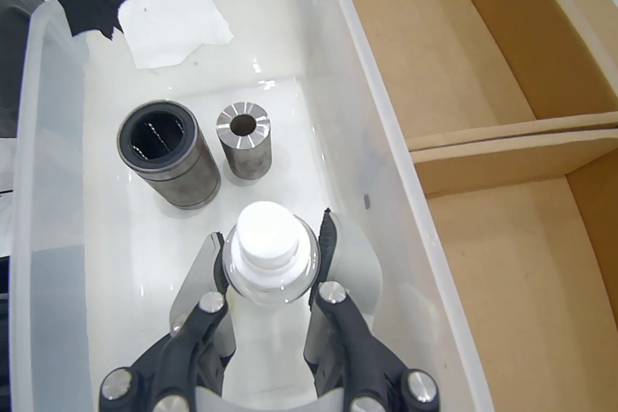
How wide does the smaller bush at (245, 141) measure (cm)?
~3.4 cm
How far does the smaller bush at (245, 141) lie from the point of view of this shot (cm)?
~18.0 cm
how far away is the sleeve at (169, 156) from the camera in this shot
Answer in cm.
~15.7 cm
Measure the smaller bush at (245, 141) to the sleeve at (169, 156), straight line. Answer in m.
~0.051 m
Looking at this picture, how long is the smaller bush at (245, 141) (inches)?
~2.3 in
